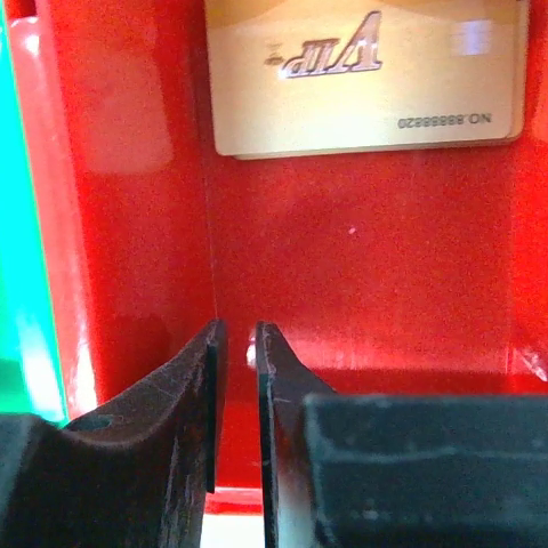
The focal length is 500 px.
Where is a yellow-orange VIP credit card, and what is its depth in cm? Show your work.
Location: (346, 74)
Edges: (211, 79), (524, 79)
Apparent size = 524 - 211 = 313 px
Actual size ≈ 9.2 cm
Distance from the camera = focal length * actual size / apparent size = 500 * 9.2 / 313 = 14.7 cm
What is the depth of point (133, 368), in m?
0.123
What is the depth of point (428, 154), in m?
0.154
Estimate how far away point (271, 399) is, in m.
0.085
